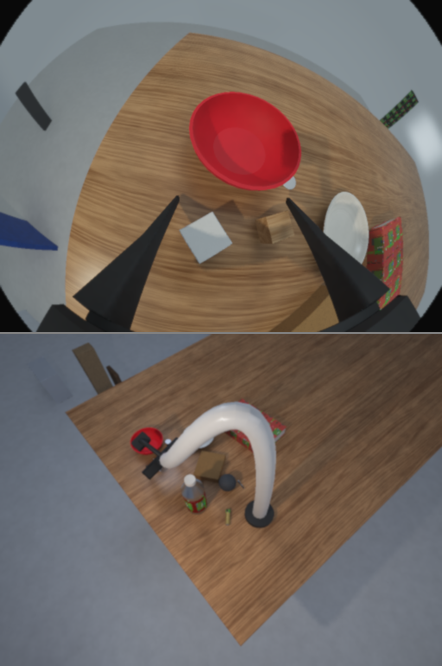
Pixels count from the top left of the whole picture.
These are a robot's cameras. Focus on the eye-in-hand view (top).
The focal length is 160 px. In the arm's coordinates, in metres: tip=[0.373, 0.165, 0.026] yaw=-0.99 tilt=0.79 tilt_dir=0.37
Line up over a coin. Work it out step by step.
Coin: pixel (290, 183)
Spot straight below the gripper: (229, 203)
Offset right in the image ≈ 0.073 m
Offset up in the image ≈ 0.025 m
Image right, in the arm's axes = (cos(yaw), sin(yaw)) = (cos(-0.99), sin(-0.99)) = (0.549, -0.836)
Image up, in the arm's axes = (-sin(yaw), cos(yaw)) = (0.836, 0.549)
Move = offset right × image right + offset up × image up = 0.073 × (0.549, -0.836) + 0.025 × (0.836, 0.549) = (0.061, -0.047) m
Goal = tip + move = (0.373, 0.165) + (0.061, -0.047) = (0.434, 0.118) m
Length of the move = √(0.061² + (-0.047)²) = 0.077 m
Lined up to begin with (within 0.02 m)? 0.077 ≥ 0.02, so no
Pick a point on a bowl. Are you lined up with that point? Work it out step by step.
Bowl: pixel (244, 141)
Spot straight below the gripper: (229, 203)
Offset right in the image ≈ 0.016 m
Offset up in the image ≈ 0.072 m
Image right, in the arm's axes = (cos(yaw), sin(yaw)) = (cos(-0.99), sin(-0.99)) = (0.549, -0.836)
Image up, in the arm's axes = (-sin(yaw), cos(yaw)) = (0.836, 0.549)
Move = offset right × image right + offset up × image up = 0.016 × (0.549, -0.836) + 0.072 × (0.836, 0.549) = (0.069, 0.026) m
Goal = tip + move = (0.373, 0.165) + (0.069, 0.026) = (0.442, 0.191) m
Length of the move = √(0.069² + 0.026²) = 0.074 m
Lined up (within 0.02 m)? 0.074 ≥ 0.02, so no
